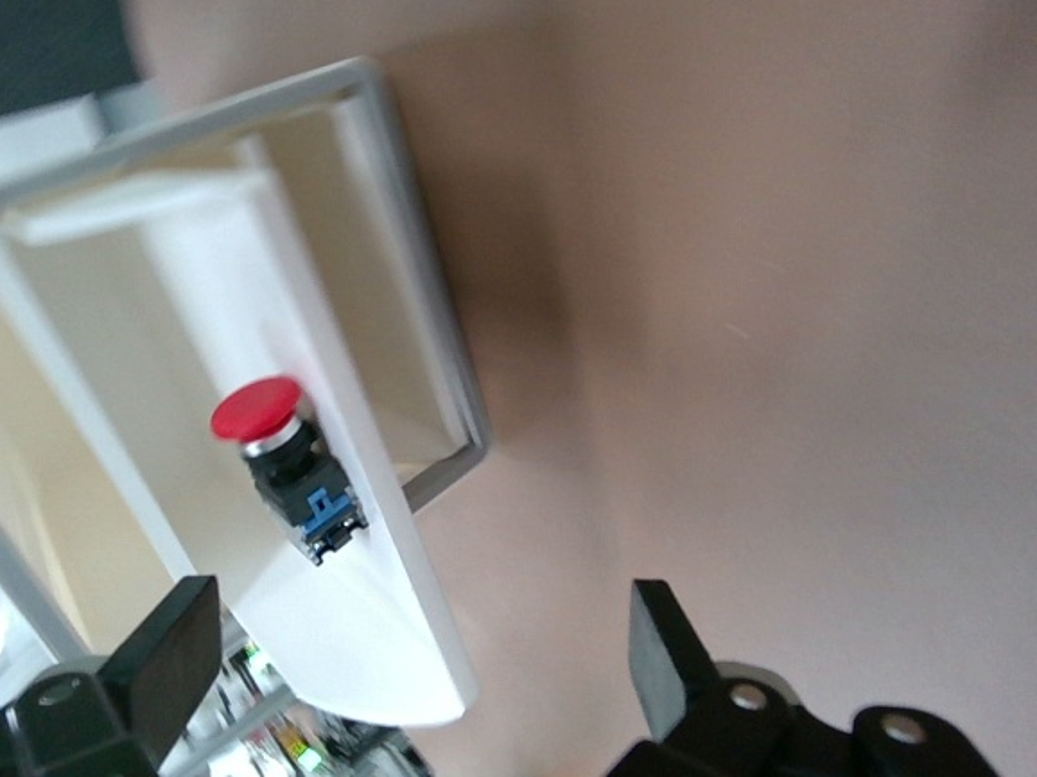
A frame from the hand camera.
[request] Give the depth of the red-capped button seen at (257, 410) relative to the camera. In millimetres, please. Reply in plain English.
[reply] The red-capped button seen at (257, 410) appears at a camera distance of 287 mm.
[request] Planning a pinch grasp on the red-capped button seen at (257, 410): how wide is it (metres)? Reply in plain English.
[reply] The estimated width of the red-capped button seen at (257, 410) is 0.040 m.
